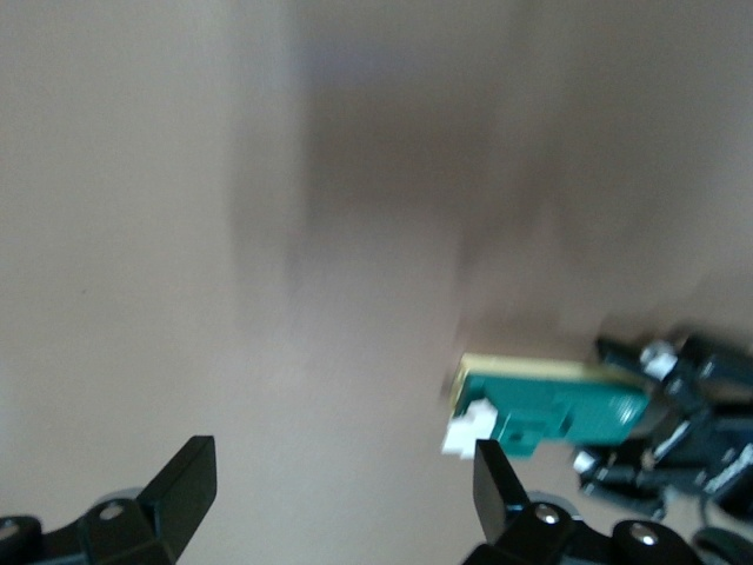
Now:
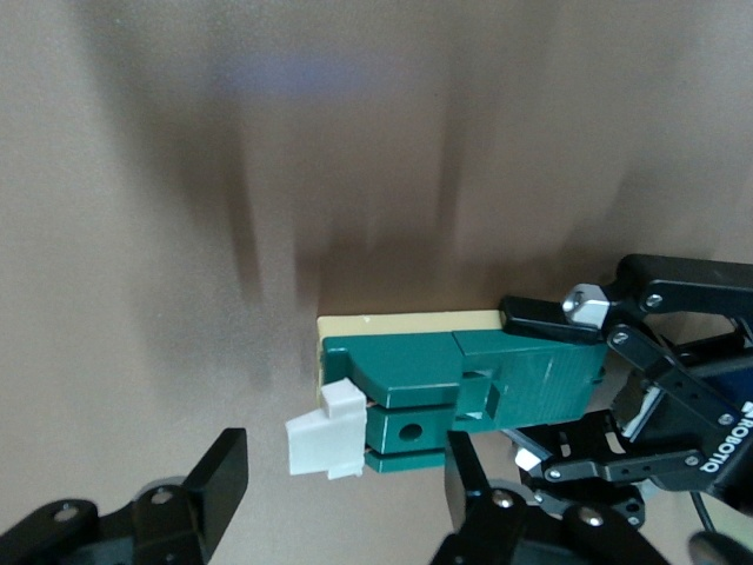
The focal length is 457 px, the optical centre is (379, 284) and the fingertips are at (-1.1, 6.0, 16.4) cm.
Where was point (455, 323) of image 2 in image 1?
[553, 373]
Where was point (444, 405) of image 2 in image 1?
[539, 422]
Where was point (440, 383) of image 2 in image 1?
[539, 409]
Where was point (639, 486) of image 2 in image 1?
[661, 490]
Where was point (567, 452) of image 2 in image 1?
[612, 460]
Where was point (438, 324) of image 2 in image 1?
[541, 373]
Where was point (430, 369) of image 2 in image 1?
[533, 400]
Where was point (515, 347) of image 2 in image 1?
[591, 391]
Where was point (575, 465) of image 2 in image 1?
[617, 471]
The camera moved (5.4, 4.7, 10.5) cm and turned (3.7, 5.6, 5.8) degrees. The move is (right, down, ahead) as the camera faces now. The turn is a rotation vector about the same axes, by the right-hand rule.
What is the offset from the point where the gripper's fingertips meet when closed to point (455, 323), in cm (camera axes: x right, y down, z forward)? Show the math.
Same point in image 1: (553, 373)
Lens distortion: small
With the camera's turn undone = (553, 373) rotated by (-3.7, -5.6, -5.8) degrees = (515, 385)
Parallax in y = 385 - 323 = 62 px
Pixels from centre = 385 - 284 = 101 px
Depth = (focal length * move down - pixels from centre * move ahead) / parallax = (457 * 4.7 - 101 * 10.5) / 62 = (2147.9 - 1060.5) / 62 = 1087.4 / 62 = 17.5 cm
Right of the camera = (x - centre x) * depth / focal length = (455 - 379) * 17.5 / 457 = 2.9 cm
Down from the camera = (y - centre y) * depth / focal length = (323 - 284) * 17.5 / 457 = 1.5 cm
Offset = (right, down, depth) - fingertips = (2.9, 1.5, 17.5) - (-1.1, 6.0, 16.4) = (4.0, -4.5, 1.1) cm
Would the fingertips close on that exact spot? no
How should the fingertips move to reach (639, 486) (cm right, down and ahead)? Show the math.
Same point in image 1: (661, 490)
Lens distortion: small, but the point shifts too little to triangulate reliably
Depth ~ 21.5 cm
Right of the camera ~ 12.4 cm
Down from the camera ~ 9.7 cm
Offset = (right, down, depth) - fingertips = (12.4, 9.7, 21.5) - (-1.1, 6.0, 16.4) = (13.5, 3.7, 5.1) cm
Would the fingertips close on that exact spot? no
